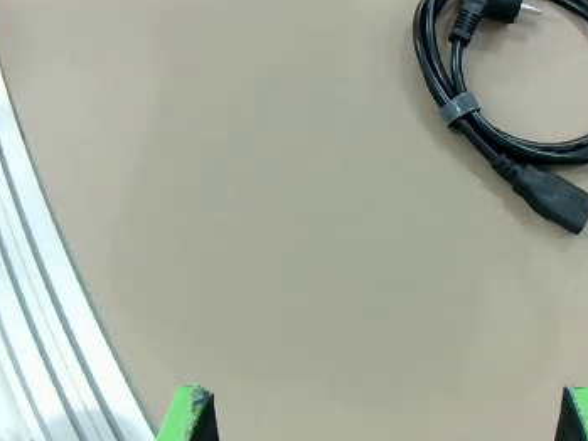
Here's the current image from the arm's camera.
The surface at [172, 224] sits three hundred forty-one millimetres from the camera.
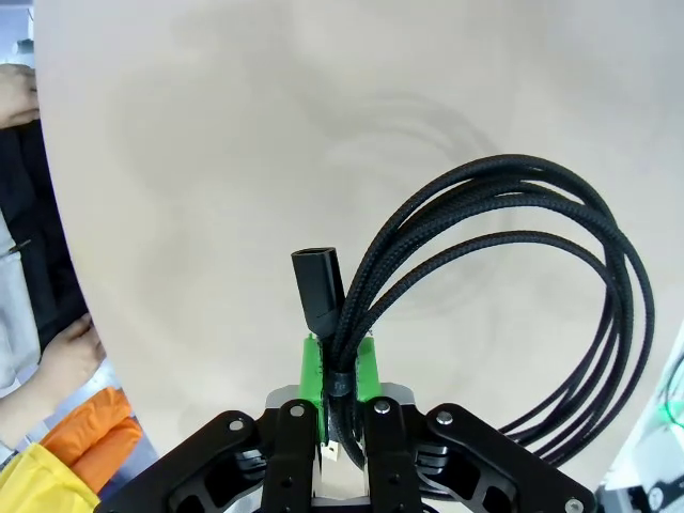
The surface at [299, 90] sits two hundred thirty-six millimetres from the camera.
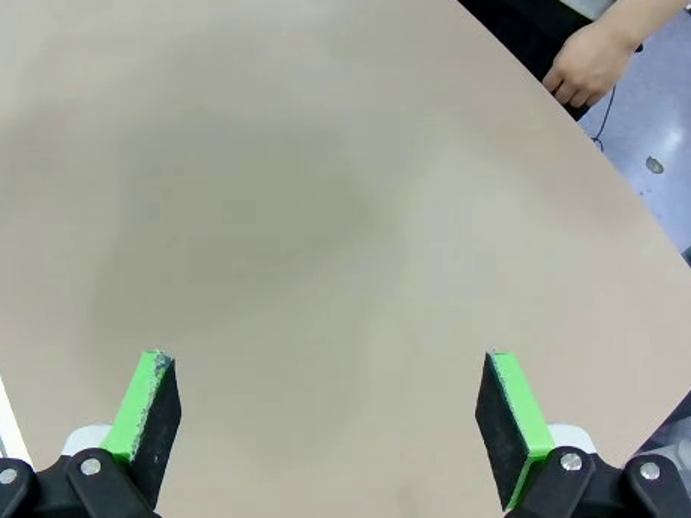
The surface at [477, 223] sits four hundred sixty-four millimetres from the camera.
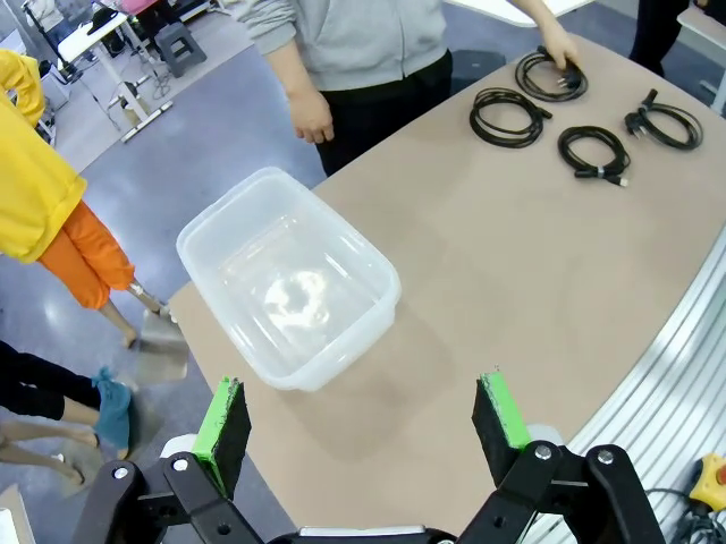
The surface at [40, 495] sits one thousand four hundred fifty-nine millimetres from the camera.
